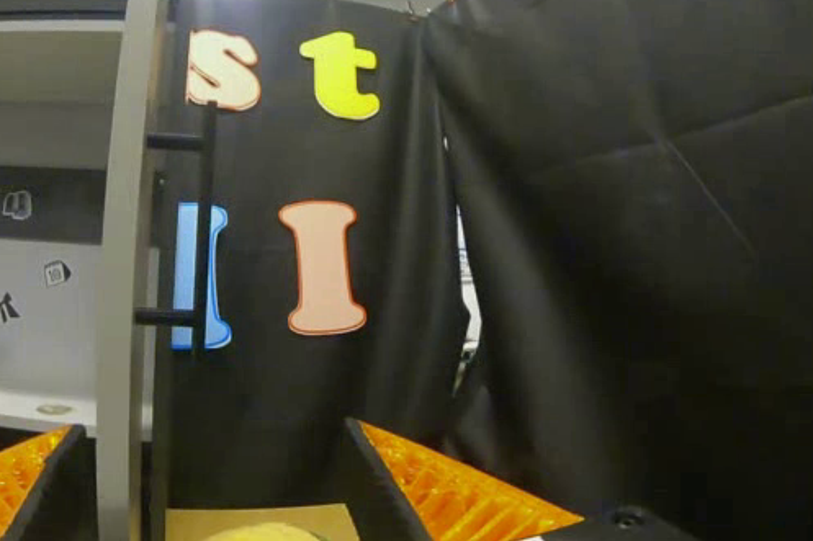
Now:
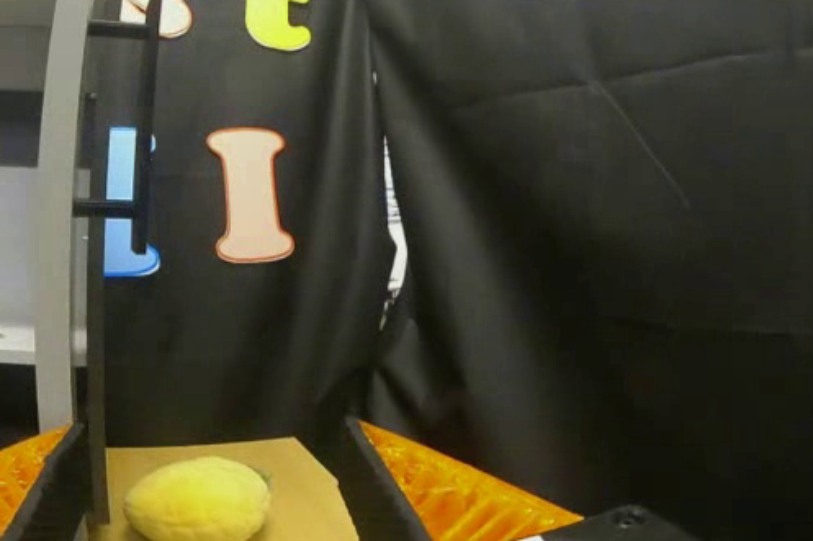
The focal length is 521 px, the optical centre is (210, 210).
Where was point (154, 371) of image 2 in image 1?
[222, 445]
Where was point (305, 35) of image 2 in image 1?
[374, 102]
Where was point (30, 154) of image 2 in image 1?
[98, 227]
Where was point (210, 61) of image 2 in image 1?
[280, 133]
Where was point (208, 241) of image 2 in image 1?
[280, 314]
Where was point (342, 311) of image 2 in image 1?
[414, 381]
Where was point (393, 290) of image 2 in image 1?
[466, 356]
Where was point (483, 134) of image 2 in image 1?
[553, 198]
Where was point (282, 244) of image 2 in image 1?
[354, 316]
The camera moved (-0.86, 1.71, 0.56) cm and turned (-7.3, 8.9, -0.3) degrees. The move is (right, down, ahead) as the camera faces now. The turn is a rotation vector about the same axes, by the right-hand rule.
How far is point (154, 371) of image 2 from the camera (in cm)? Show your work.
Match in image 1: (222, 445)
Lens distortion: too large to triangulate
Depth by eye ~ 54.1 cm
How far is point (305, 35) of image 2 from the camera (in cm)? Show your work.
Match in image 1: (374, 102)
Lens distortion: too large to triangulate
Depth by eye ~ 65.9 cm
